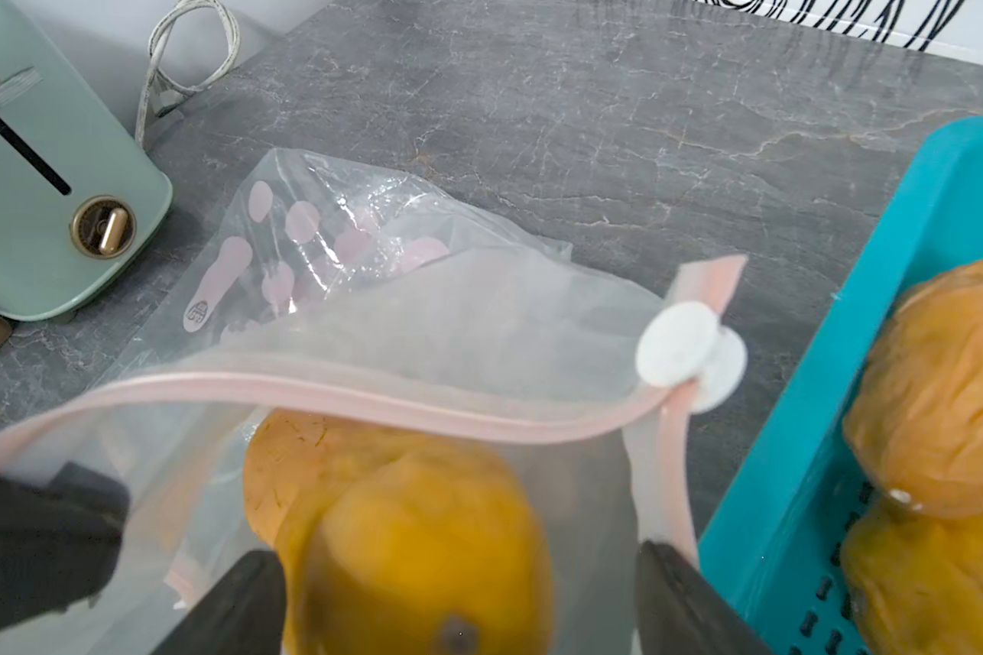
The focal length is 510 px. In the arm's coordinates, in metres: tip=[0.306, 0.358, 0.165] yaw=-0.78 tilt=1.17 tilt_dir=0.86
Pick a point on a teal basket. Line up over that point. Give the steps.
Teal basket: pixel (965, 199)
Where the gripper would land: (463, 571)
Error right in the picture ≈ 0.197 m
Error up in the picture ≈ 0.137 m
Picture right, in the arm's axes = (cos(yaw), sin(yaw)) = (cos(-0.78), sin(-0.78)) = (0.711, -0.703)
Picture up, in the arm's axes = (-sin(yaw), cos(yaw)) = (0.703, 0.711)
Move = error right × picture right + error up × picture up = 0.197 × (0.711, -0.703) + 0.137 × (0.703, 0.711) = (0.236, -0.041) m
Goal = tip + move = (0.306, 0.358) + (0.236, -0.041) = (0.542, 0.317) m
Length of the move = √(0.236² + (-0.041)²) = 0.240 m
Lined up before the move (within 0.02 m)? 0.240 ≥ 0.02, so no
